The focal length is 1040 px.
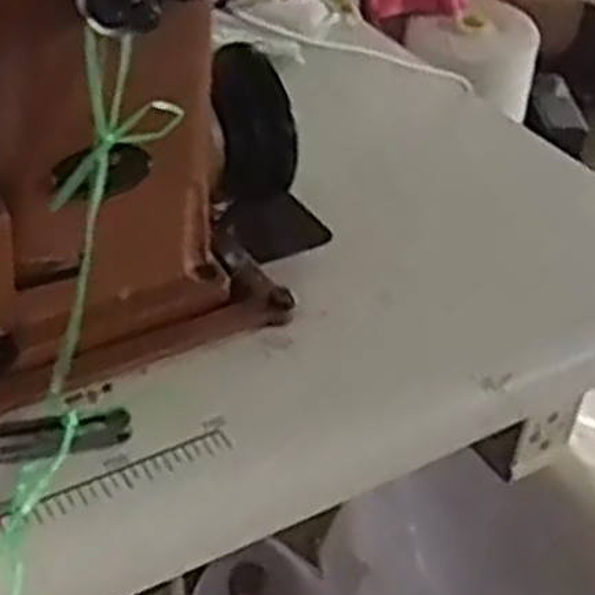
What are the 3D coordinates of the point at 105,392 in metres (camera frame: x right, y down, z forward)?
(-0.093, 0.045, 0.500)

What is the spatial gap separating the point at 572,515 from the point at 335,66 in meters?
0.37

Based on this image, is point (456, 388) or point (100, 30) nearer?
point (100, 30)

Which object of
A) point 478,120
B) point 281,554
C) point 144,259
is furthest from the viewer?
point 281,554

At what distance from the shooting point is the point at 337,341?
0.54m

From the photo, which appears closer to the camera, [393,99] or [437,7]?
[393,99]

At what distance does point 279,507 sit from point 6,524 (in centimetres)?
11.9

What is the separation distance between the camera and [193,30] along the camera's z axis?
47.0 cm

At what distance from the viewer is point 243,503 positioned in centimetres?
47.0

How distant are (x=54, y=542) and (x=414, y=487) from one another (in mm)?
454

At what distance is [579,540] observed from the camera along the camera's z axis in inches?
29.76

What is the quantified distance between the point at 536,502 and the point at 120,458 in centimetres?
40.0

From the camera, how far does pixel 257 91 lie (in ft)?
1.85

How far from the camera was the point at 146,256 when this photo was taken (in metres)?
0.53

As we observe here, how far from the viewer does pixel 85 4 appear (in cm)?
41.7

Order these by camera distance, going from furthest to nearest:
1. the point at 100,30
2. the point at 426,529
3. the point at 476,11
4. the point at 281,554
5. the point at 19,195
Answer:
the point at 476,11
the point at 281,554
the point at 426,529
the point at 19,195
the point at 100,30

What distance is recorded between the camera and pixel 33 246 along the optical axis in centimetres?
48.6

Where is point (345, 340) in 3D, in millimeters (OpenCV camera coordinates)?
(25, 22, 545)

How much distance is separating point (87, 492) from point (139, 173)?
15.1 centimetres

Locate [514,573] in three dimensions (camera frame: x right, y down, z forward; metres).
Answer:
(0.162, 0.205, 0.799)

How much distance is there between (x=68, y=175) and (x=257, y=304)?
5.22 inches

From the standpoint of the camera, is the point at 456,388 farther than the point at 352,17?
No

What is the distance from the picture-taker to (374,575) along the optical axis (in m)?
0.89
